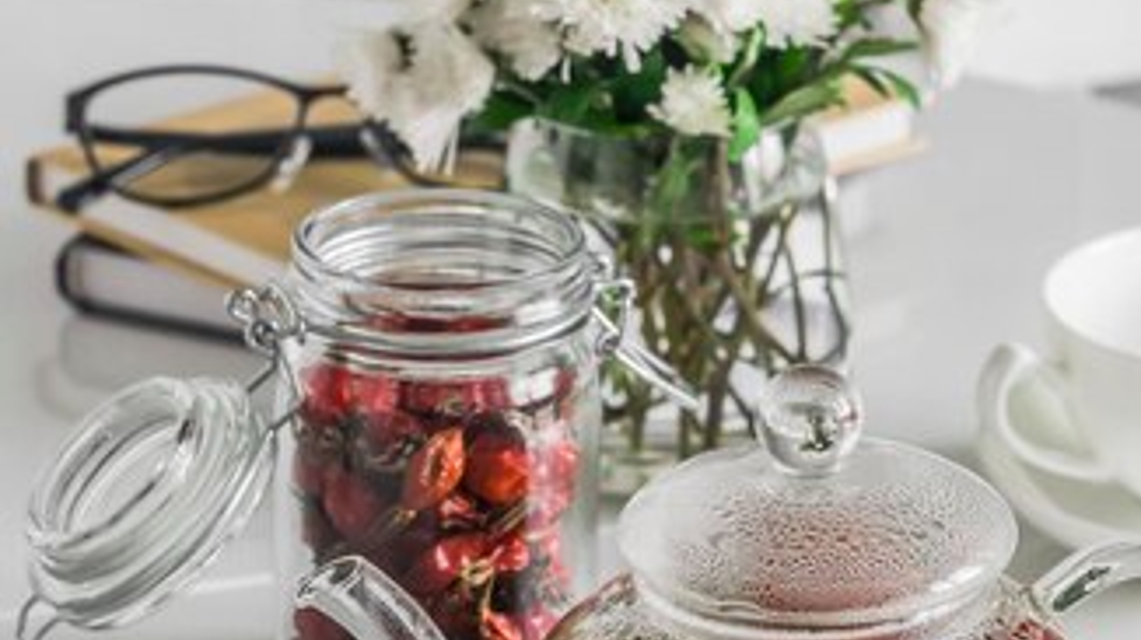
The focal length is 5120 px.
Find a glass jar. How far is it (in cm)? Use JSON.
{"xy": [369, 442], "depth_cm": 124.0}
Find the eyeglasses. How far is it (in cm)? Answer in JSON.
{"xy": [215, 134], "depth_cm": 154.8}
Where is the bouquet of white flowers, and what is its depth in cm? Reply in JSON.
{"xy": [659, 36], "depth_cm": 131.8}
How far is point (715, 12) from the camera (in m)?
1.309
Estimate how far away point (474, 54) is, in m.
1.327
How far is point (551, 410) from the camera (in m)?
1.249
